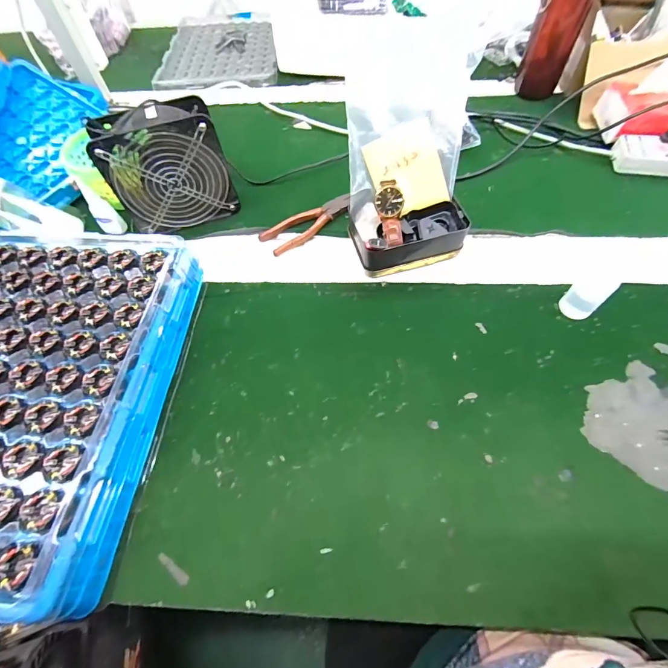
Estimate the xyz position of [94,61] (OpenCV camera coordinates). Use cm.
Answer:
(-44.8, -51.0, 66.4)

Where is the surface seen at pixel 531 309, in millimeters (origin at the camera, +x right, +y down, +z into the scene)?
(243, -30, 436)

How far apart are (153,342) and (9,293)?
0.636 ft

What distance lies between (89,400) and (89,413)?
0.045 feet

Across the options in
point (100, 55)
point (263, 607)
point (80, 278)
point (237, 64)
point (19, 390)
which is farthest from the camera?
point (237, 64)

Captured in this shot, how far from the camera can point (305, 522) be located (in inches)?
13.48

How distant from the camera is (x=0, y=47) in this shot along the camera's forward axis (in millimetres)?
734

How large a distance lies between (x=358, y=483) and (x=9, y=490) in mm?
305

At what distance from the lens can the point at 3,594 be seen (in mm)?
263

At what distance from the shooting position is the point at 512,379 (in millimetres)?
399

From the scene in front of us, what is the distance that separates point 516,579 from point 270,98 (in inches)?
32.74

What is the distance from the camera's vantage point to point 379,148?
437mm

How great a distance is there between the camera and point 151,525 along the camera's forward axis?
0.34m

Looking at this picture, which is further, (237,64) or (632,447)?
(237,64)

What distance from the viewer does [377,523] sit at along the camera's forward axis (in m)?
0.34

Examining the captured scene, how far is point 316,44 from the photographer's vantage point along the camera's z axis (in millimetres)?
699

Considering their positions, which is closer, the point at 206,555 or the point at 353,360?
the point at 206,555

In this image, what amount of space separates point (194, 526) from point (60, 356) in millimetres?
218

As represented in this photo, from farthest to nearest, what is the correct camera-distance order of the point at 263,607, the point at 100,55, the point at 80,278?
the point at 100,55 > the point at 80,278 > the point at 263,607

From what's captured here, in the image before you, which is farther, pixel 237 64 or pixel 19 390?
pixel 237 64

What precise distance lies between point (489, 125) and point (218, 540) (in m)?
0.74

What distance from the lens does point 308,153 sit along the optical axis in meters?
0.60

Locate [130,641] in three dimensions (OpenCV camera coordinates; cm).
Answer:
(-38.4, 57.9, 66.9)
